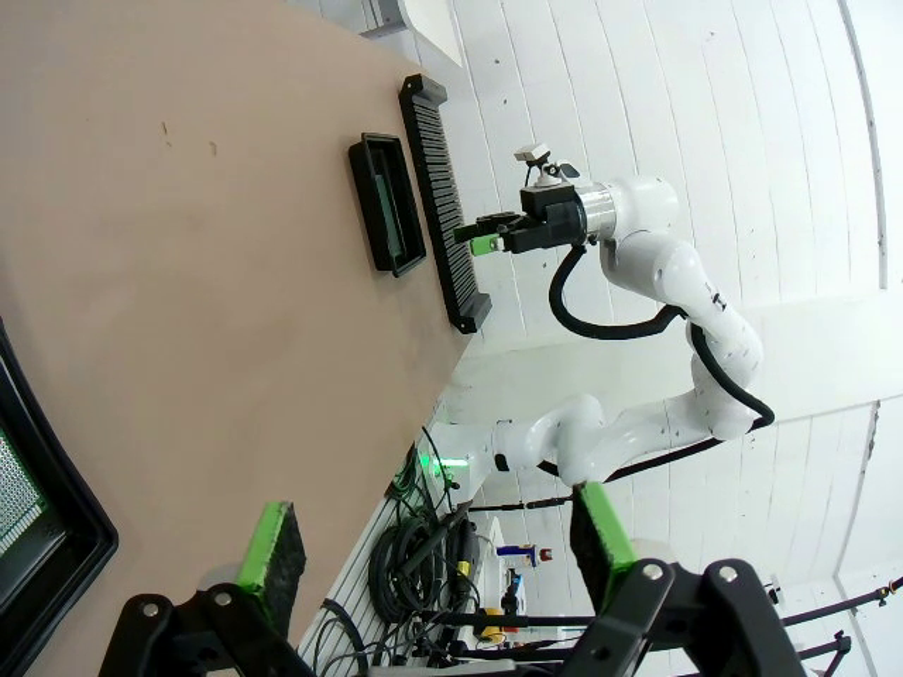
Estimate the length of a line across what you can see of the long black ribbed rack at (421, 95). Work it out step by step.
True span: about 47.5 cm
Edge pixels: (418, 75), (473, 332)
Apparent span = sqrt((473 - 418)^2 + (332 - 75)^2) = 263 px
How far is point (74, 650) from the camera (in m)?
0.180
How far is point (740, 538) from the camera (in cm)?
220.3
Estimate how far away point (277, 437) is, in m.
0.407
